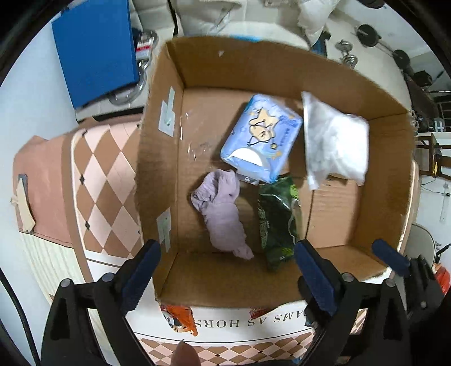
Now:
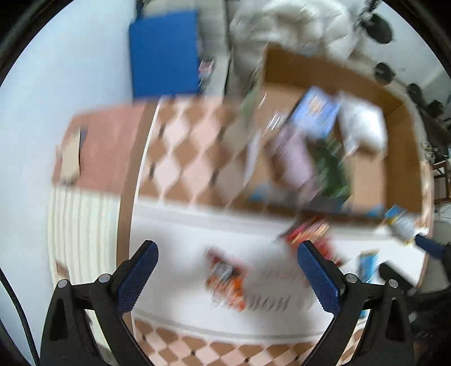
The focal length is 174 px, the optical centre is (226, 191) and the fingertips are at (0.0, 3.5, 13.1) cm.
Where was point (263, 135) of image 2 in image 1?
[185, 178]
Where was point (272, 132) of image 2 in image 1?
[196, 174]
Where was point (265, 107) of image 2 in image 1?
[186, 133]
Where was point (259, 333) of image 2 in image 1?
[220, 341]
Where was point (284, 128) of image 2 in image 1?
[211, 172]
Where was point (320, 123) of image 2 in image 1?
[268, 156]
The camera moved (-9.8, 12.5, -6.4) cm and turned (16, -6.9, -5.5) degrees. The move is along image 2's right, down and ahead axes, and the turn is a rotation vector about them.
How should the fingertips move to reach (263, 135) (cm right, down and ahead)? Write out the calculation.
Match in image 1: (185, 178)
Lens distortion: small
With the camera's turn undone = (185, 178) rotated by (-16, 6.9, 5.5) degrees = (205, 224)
Disparity in y = 224 − 135 = 89 px
Pixels from centre = 224 − 191 = 33 px
Depth = (focal length × move down − pixels from centre × move ahead) / disparity = (174 × 12.5 − 33 × (-6.4)) / 89 = (2175 − (-211.2)) / 89 = 2386.2 / 89 = 26.8 cm
Right of the camera ≈ 6.1 cm
Down from the camera ≈ -9.2 cm
Offset = (right, down, depth) − fingertips = (6.1, -9.2, 26.8) − (0.0, 3.5, 13.1) = (6.1, -12.7, 13.7) cm
If I closed now, would that point be between the fingertips? no
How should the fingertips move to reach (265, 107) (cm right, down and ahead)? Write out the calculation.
Match in image 1: (186, 133)
Lens distortion: too large to triangulate
Depth ≈ 28.4 cm
Right of the camera ≈ 7.1 cm
Down from the camera ≈ -15.3 cm
Offset = (right, down, depth) − fingertips = (7.1, -15.3, 28.4) − (0.0, 3.5, 13.1) = (7.1, -18.8, 15.3) cm
If I closed now, would that point be between the fingertips? no
